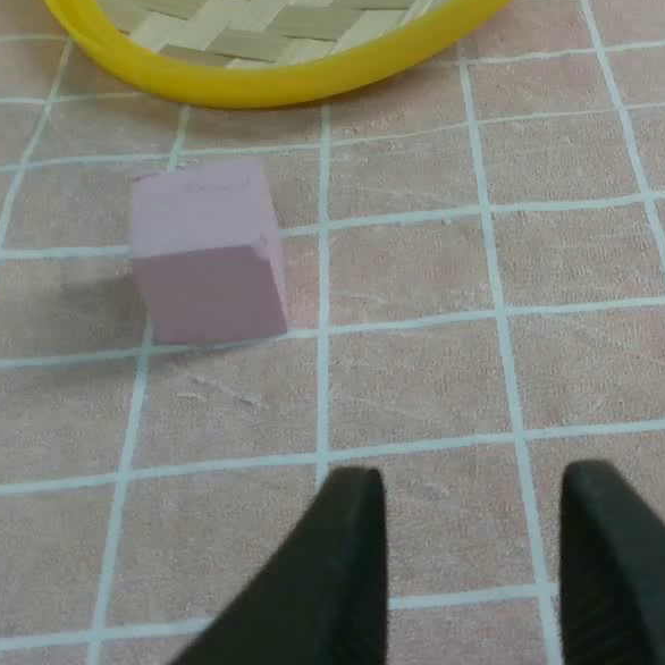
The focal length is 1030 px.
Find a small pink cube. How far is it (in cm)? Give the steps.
Pixel: (205, 249)
Edge pixels: (195, 167), (217, 341)
Size in the image = √((217 − 195)² + (341 − 167)²) = 175 px
True size ≈ 4.7 cm
Depth = focal length × true size ÷ size in the image = 1030 × 4.7 ÷ 175 = 27.7 cm
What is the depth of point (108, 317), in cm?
29.0
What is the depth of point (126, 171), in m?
0.34
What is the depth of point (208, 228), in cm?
26.0
